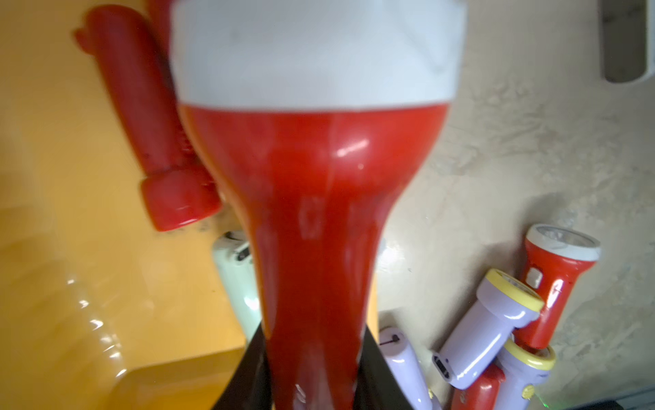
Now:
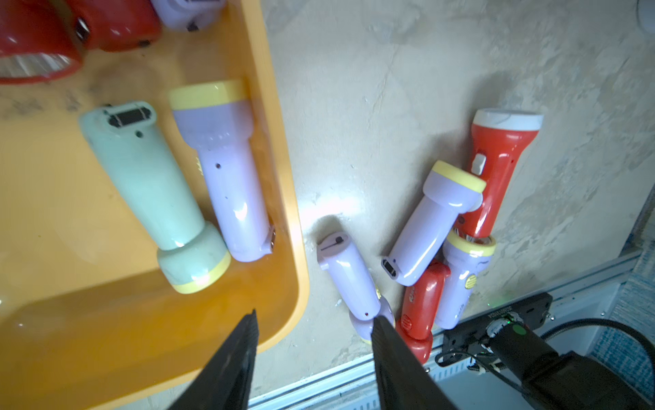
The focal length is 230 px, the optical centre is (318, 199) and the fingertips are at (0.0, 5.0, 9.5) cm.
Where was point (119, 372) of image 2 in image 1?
out of view
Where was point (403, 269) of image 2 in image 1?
[456, 371]
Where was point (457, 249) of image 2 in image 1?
[513, 357]
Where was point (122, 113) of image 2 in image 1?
[242, 251]
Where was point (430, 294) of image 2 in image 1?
[484, 398]
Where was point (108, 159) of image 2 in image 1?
[229, 283]
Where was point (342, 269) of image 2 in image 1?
[398, 368]
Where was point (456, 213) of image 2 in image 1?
[512, 326]
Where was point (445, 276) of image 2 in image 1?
[500, 381]
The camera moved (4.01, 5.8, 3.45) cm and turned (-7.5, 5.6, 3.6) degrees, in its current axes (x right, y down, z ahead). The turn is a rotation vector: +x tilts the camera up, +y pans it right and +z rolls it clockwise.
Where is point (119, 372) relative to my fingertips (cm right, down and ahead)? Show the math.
Match in image 1: out of view, so can't triangulate
Estimated depth ≈ 16.7 cm
Right of the camera ≈ -14.5 cm
Down from the camera ≈ 11.8 cm
From the fingertips = (right, down, depth) - fingertips = (-14.5, 11.8, 16.7) - (0.0, 5.0, 9.5) = (-14.5, 6.8, 7.2) cm
If I closed now, would that point be between the fingertips? no
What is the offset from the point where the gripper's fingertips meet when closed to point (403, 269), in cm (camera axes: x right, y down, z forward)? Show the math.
Match in image 1: (456, 371)
Lens distortion: small, but non-square pixels can throw off triangulation
Estimated depth ≈ 23.4 cm
Right of the camera ≈ 8.7 cm
Down from the camera ≈ 6.6 cm
From the fingertips = (right, down, depth) - fingertips = (8.7, 6.6, 23.4) - (0.0, 5.0, 9.5) = (8.7, 1.6, 13.9) cm
If I closed now, would that point be between the fingertips? no
